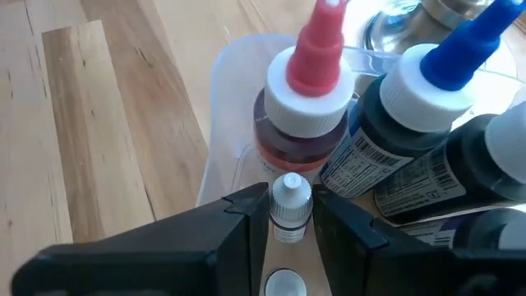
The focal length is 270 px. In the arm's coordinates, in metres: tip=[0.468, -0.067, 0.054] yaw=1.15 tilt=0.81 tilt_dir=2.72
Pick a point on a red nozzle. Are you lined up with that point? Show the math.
Red nozzle: at (318, 62)
Going straight down, the gripper lands at: (293, 193)
Error right in the picture ≈ 0.003 m
Error up in the picture ≈ 0.021 m
Picture right, in the arm's axes = (cos(yaw), sin(yaw)) = (cos(1.15), sin(1.15)) = (0.408, 0.913)
Picture up, in the arm's axes = (-sin(yaw), cos(yaw)) = (-0.913, 0.408)
Move = error right × picture right + error up × picture up = 0.003 × (0.408, 0.913) + 0.021 × (-0.913, 0.408) = (-0.018, 0.011) m
New position = tip + move = (0.468, -0.067) + (-0.018, 0.011) = (0.450, -0.056) m
Length of the move = √((-0.018)² + 0.011²) = 0.021 m
Lined up (within 0.02 m)? 0.021 ≥ 0.02, so no
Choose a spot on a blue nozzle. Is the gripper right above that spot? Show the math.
Blue nozzle: at (460, 59)
Going straight down, the gripper lands at: (293, 193)
Error right in the picture ≈ 0.042 m
Error up in the picture ≈ 0.022 m
Picture right, in the arm's axes = (cos(yaw), sin(yaw)) = (cos(1.15), sin(1.15)) = (0.408, 0.913)
Picture up, in the arm's axes = (-sin(yaw), cos(yaw)) = (-0.913, 0.408)
Move = error right × picture right + error up × picture up = 0.042 × (0.408, 0.913) + 0.022 × (-0.913, 0.408) = (-0.003, 0.047) m
New position = tip + move = (0.468, -0.067) + (-0.003, 0.047) = (0.465, -0.020) m
Length of the move = √((-0.003)² + 0.047²) = 0.047 m
Lined up (within 0.02 m)? 0.047 ≥ 0.02, so no
